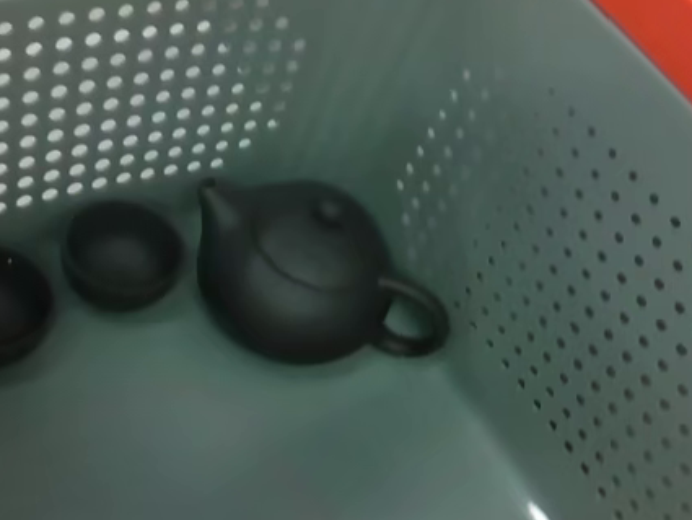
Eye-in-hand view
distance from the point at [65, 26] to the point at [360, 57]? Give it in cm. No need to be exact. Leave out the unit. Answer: 12
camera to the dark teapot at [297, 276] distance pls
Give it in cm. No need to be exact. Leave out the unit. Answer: 37
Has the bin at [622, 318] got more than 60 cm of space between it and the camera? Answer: No
